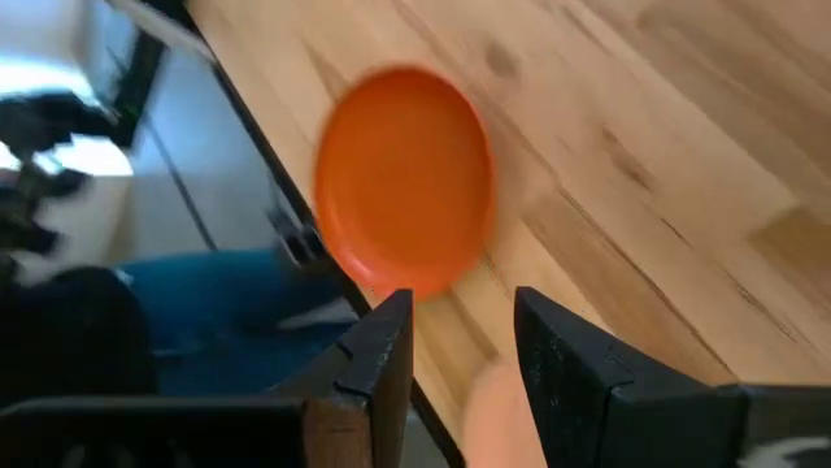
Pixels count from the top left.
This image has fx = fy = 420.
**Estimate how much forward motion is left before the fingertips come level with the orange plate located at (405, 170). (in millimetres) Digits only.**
281

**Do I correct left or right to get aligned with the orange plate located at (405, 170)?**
left

